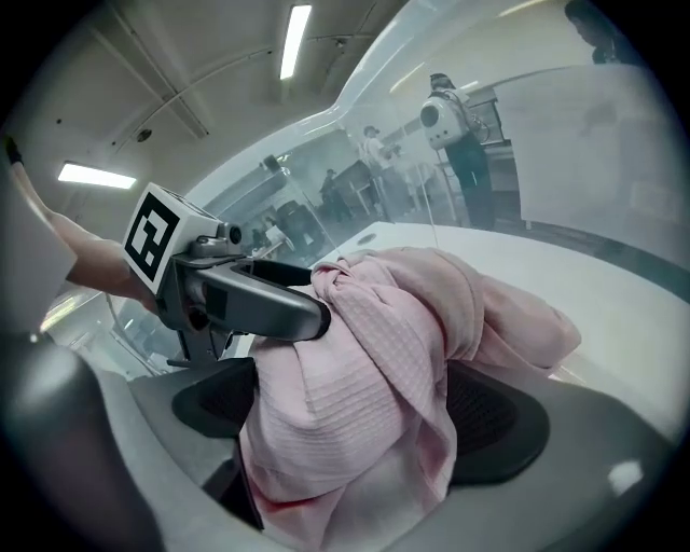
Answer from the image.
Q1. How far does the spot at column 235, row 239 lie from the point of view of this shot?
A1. 15.3cm

